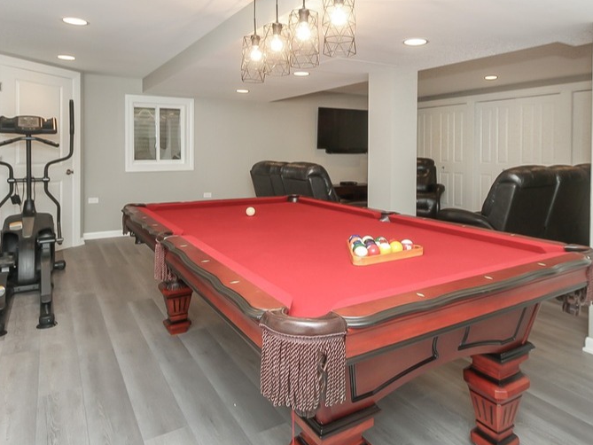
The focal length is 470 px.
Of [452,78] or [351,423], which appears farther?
[452,78]

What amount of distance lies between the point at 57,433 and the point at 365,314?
1565mm

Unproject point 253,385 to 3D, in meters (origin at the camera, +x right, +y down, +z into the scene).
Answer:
(-0.22, 0.82, 2.39)

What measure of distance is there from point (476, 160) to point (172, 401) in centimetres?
659

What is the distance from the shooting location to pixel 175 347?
2.87 metres

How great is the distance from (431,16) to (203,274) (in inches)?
87.0

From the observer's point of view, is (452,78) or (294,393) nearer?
(294,393)

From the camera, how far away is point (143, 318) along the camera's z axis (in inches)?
133

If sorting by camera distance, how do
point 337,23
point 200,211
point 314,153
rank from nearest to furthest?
point 337,23 < point 200,211 < point 314,153

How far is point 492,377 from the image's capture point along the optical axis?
169 centimetres

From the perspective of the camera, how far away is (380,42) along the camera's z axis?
348 cm

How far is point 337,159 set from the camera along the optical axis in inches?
329

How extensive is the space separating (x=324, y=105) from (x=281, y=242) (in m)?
6.26

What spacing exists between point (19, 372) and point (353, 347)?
219 centimetres

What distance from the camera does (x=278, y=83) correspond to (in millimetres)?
5440

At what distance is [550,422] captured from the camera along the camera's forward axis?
1.97 m

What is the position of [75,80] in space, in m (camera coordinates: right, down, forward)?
(-2.59, -1.67, 5.72)

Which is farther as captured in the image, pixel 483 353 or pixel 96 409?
pixel 96 409

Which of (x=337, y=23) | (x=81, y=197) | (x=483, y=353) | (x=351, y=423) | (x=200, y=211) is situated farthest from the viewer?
(x=81, y=197)

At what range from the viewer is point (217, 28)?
12.2 feet

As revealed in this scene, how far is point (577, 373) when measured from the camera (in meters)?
2.43

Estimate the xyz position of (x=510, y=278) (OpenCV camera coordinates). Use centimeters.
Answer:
(65, 17, 141)

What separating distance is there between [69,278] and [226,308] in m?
3.52
